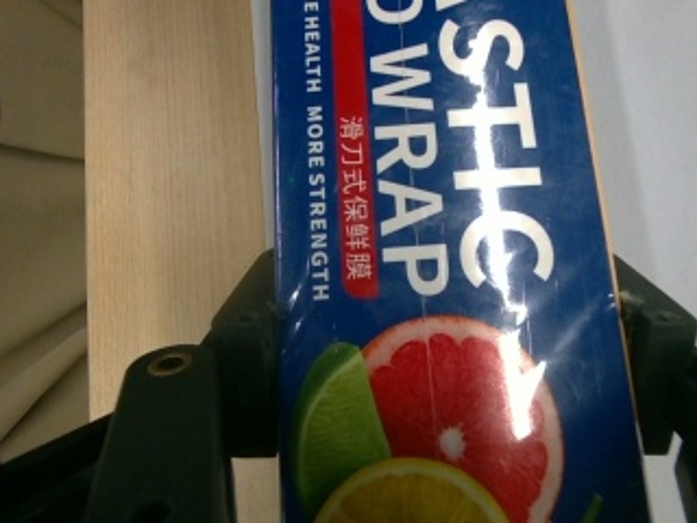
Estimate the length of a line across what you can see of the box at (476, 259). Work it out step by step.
Real span ≈ 4.4 cm
Endpoints: (277, 263), (608, 257)
Apparent span = √((608 − 277)² + (263 − 257)²) = 331 px
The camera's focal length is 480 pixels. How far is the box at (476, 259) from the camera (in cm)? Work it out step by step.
Depth = focal length × real span ÷ apparent span = 480 × 4.4 ÷ 331 = 6.4 cm
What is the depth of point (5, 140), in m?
0.18
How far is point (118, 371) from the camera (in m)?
0.17
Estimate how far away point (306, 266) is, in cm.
6.2
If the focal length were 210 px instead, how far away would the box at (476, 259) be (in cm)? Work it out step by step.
Depth = focal length × real span ÷ apparent span = 210 × 4.4 ÷ 331 = 2.8 cm
